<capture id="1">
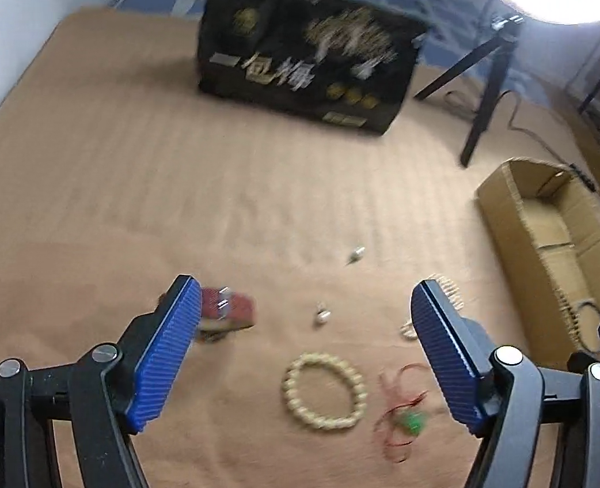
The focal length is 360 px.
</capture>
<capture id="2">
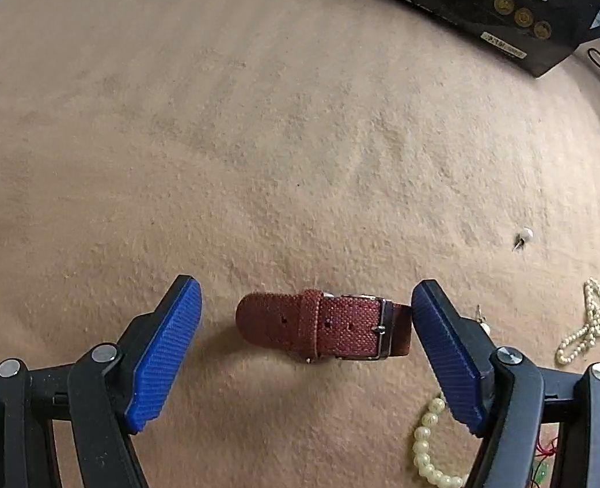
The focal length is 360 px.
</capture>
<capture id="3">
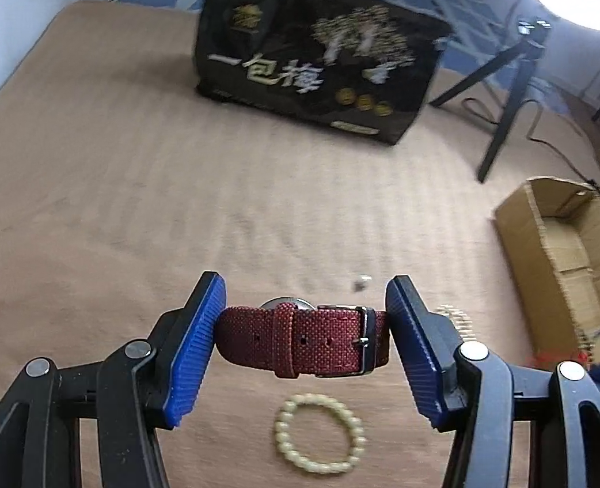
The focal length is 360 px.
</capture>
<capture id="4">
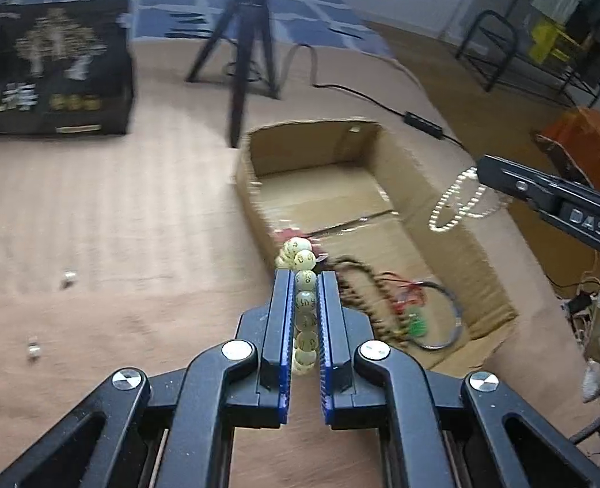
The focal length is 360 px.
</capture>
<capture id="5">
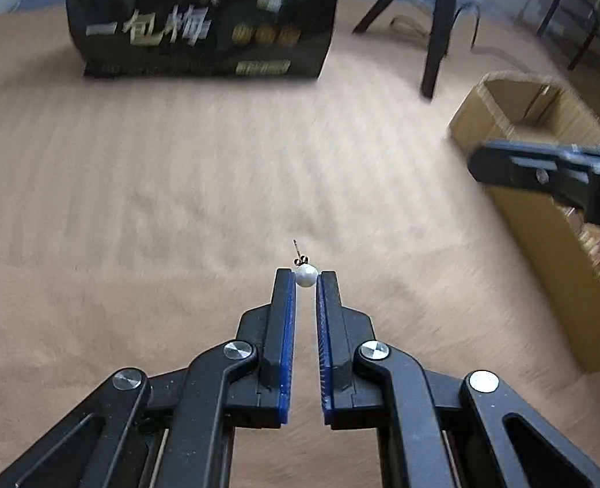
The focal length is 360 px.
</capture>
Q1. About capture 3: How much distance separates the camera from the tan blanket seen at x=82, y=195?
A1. 10.0 inches

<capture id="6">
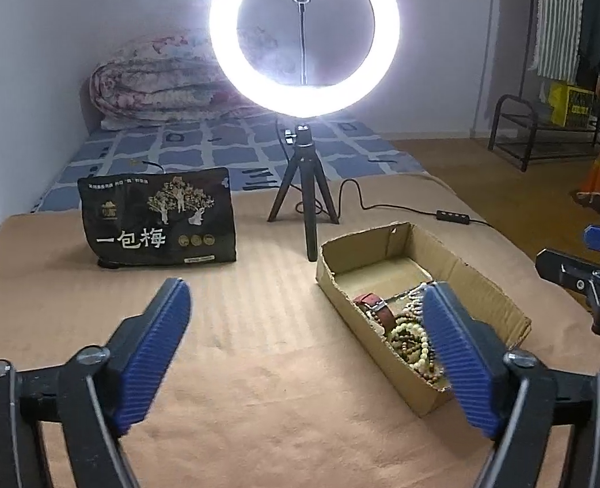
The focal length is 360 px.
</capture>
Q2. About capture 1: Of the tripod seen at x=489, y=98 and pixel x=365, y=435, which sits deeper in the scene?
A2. the tripod seen at x=489, y=98

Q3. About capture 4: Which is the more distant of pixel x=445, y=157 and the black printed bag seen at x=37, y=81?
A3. pixel x=445, y=157

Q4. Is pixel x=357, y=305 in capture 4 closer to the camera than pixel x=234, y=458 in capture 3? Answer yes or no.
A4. no

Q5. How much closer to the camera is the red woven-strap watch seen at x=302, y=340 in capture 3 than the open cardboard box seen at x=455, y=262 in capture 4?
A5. 9.0 inches

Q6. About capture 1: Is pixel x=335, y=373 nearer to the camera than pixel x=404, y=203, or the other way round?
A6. pixel x=335, y=373

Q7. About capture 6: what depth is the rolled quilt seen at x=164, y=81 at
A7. 41.8 inches

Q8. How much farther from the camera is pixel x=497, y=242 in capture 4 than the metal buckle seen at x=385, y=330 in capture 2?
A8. 12.4 inches

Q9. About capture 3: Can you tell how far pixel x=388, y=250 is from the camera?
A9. 11.8 inches

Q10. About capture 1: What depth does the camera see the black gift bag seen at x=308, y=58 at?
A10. 13.2 inches

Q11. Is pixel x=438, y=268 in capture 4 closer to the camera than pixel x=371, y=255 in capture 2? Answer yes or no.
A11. no

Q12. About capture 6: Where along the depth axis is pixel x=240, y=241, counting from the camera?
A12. 23.3 inches

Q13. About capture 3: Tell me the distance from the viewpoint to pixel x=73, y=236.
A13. 9.3 inches

